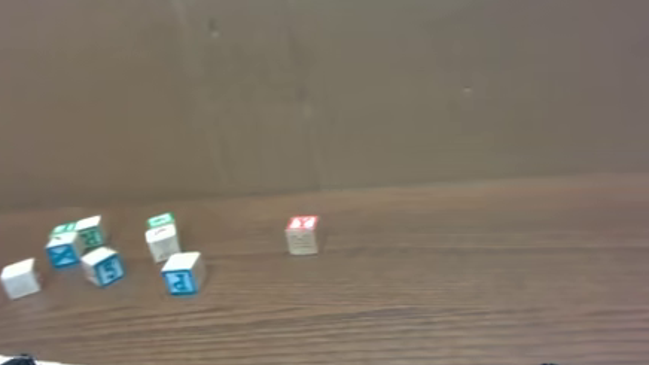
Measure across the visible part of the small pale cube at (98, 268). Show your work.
Actual size ≈ 3.9 cm
Endpoints: (86, 275), (119, 258)
Size in pixels = √((119 − 86)² + (275 − 258)²) = 37 px
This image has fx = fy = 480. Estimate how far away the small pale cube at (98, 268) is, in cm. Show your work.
Depth = focal length × actual size ÷ size in pixels = 480 × 3.9 ÷ 37 = 50.6 cm
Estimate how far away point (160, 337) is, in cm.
42.4
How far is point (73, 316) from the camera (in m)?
0.478
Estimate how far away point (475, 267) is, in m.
0.437
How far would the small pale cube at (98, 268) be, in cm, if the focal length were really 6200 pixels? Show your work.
Depth = focal length × actual size ÷ size in pixels = 6200 × 3.9 ÷ 37 = 653.5 cm
